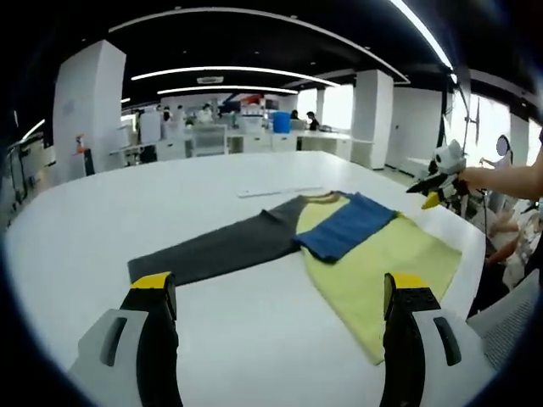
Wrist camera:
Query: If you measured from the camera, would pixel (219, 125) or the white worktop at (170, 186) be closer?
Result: The white worktop at (170, 186)
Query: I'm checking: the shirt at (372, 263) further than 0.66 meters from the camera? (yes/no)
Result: No
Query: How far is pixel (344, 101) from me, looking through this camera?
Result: 4.94 meters
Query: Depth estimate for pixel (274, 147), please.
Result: 2.51 meters
